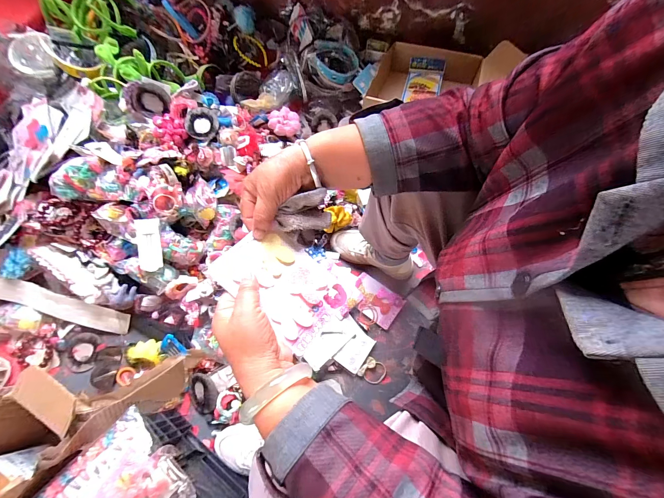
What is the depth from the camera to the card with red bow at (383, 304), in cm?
77.0
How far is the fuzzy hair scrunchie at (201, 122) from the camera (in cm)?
82.8
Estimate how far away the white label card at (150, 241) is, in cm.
72.0
